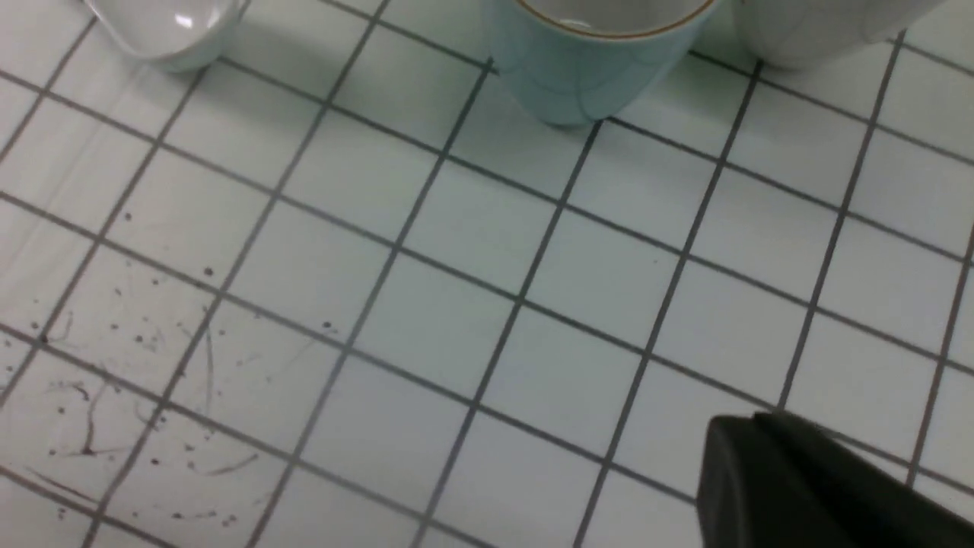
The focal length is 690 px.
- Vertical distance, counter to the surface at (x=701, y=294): 0.0 centimeters.
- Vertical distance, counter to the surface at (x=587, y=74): 5.3 centimeters.
